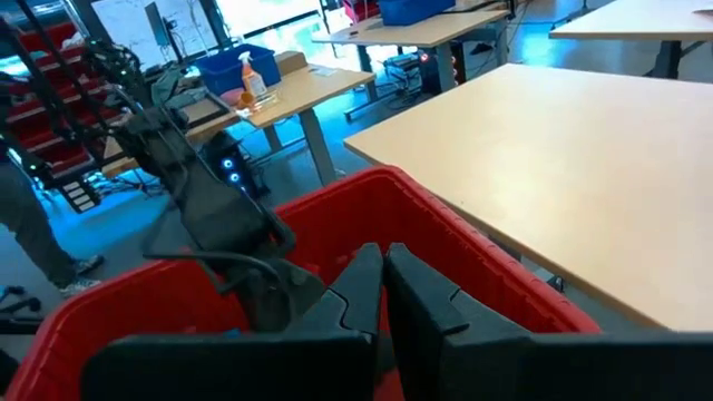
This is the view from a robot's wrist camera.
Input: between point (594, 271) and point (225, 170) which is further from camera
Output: point (225, 170)
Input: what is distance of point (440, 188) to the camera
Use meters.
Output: 0.816
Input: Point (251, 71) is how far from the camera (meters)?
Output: 2.168
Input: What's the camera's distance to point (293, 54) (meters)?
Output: 2.621
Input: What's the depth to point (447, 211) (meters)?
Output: 0.452
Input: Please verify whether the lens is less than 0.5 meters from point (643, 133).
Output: no
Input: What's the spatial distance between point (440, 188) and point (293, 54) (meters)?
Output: 2.165
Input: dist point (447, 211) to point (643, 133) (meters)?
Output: 0.636
